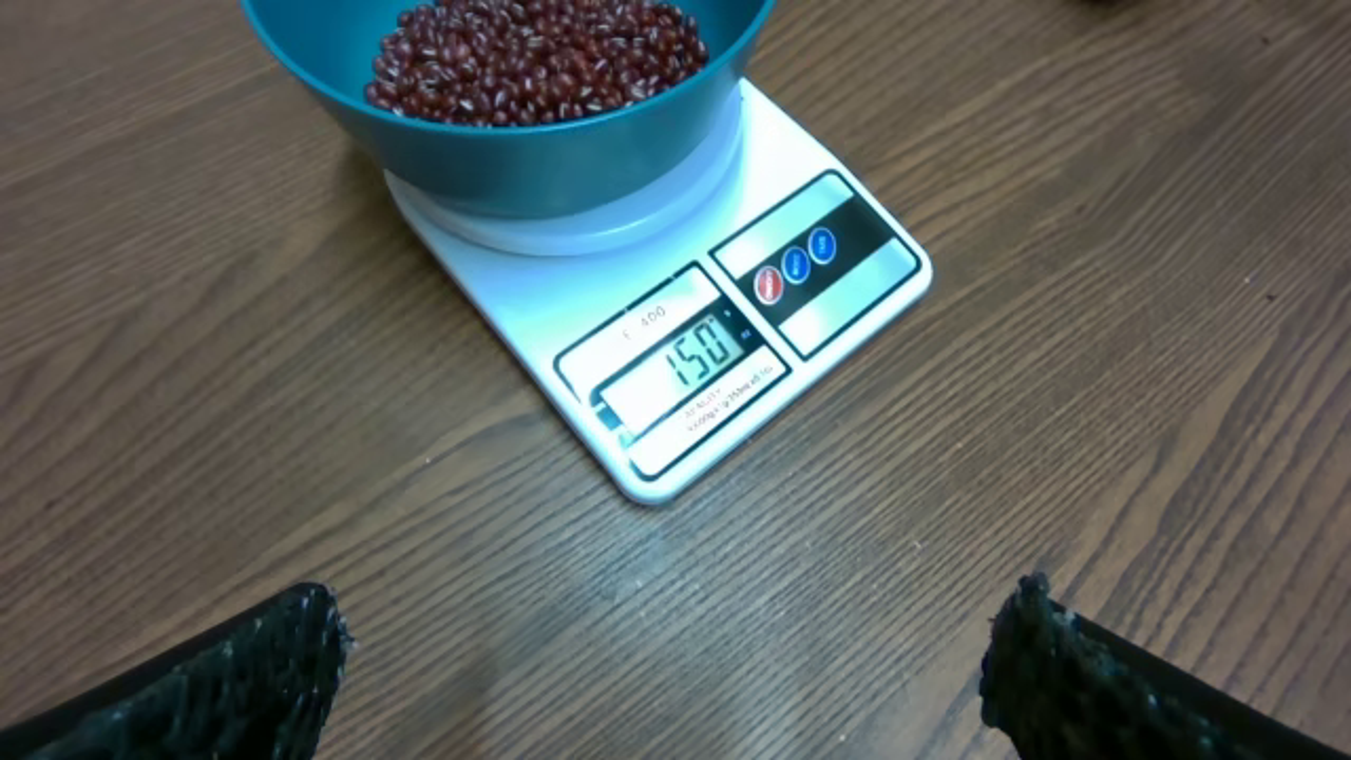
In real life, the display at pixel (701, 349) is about five centimetres long.
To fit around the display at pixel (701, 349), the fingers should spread two centimetres.
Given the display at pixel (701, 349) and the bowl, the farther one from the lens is the display.
